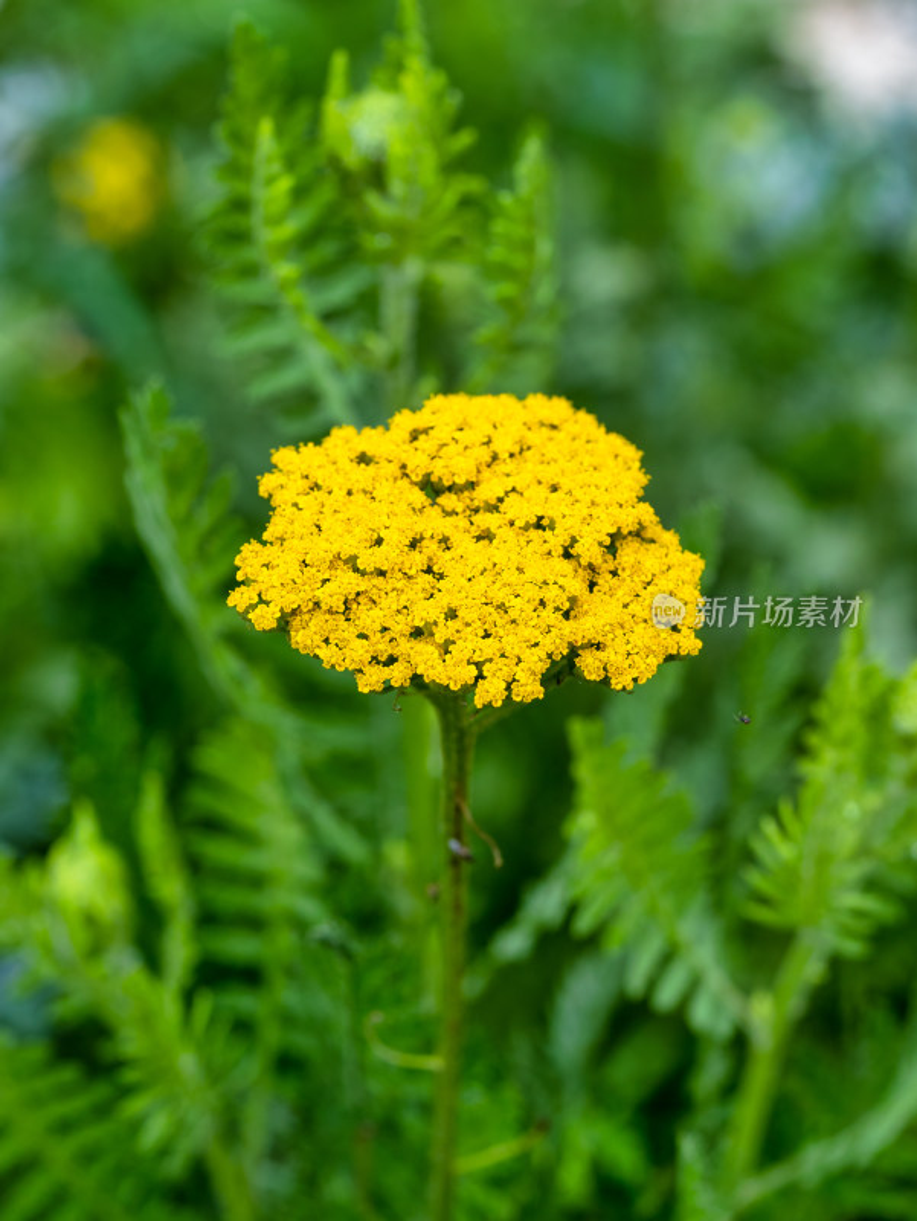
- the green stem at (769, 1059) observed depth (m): 0.386
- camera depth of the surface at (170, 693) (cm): 49.2
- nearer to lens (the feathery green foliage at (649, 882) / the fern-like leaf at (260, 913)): feathery green foliage
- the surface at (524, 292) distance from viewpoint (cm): 36.3
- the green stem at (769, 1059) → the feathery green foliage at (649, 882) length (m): 0.053
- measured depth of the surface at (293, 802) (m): 0.419
